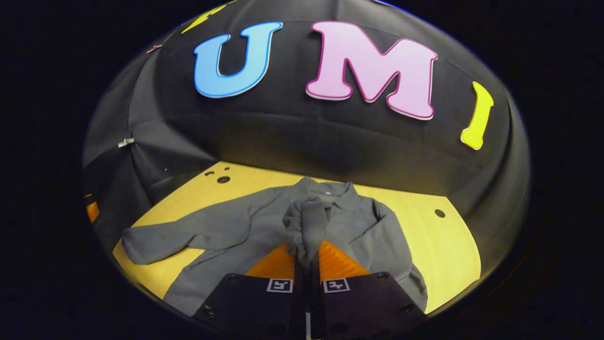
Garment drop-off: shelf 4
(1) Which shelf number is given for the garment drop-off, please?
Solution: Shelf 4
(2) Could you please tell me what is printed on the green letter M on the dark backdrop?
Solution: The letter M on the backdrop is pink or light purple rather than green, and it has nothing printed on it.
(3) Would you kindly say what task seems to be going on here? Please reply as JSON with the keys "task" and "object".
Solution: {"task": "handling or folding clothing", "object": "long-sleeved shirt"}
(4) Distance of the spot at pixel (291, 84) from the lens? Answer in meters. A rough figure will do. Tell me briefly.
Solution: 0.33 metres.
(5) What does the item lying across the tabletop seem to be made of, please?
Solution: Woven fabric
